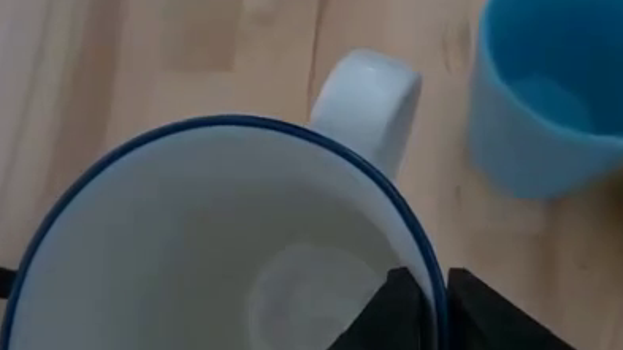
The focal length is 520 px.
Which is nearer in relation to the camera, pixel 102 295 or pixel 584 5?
pixel 102 295

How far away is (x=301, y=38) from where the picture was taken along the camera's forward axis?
31.5cm

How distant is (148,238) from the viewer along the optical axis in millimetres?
124

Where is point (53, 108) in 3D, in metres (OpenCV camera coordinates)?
(-0.146, -0.037, 0.321)

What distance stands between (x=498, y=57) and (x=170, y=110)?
184mm

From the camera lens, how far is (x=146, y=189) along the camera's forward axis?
118 mm

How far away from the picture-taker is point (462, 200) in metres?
0.268

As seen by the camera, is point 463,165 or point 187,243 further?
point 463,165

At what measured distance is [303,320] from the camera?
0.141 meters

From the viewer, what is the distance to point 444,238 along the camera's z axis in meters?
0.262

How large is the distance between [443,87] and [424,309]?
0.222 m

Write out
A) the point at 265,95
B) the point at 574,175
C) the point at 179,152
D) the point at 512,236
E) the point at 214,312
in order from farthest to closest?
the point at 265,95 → the point at 512,236 → the point at 574,175 → the point at 214,312 → the point at 179,152

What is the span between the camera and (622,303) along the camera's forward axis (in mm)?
237

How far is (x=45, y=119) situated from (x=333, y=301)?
247 mm

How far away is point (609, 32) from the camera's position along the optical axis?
22.0 centimetres

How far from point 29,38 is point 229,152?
282 millimetres

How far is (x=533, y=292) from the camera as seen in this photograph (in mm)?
246

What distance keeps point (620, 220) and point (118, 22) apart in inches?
12.33

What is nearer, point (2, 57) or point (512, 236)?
point (512, 236)

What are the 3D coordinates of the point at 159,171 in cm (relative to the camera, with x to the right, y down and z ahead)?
(-3.2, 0.0, 11.7)

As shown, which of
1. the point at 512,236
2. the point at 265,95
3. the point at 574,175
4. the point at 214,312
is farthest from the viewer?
the point at 265,95

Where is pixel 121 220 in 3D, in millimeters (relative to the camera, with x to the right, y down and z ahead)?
(-41, 10, 119)

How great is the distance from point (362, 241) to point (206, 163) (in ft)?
0.135
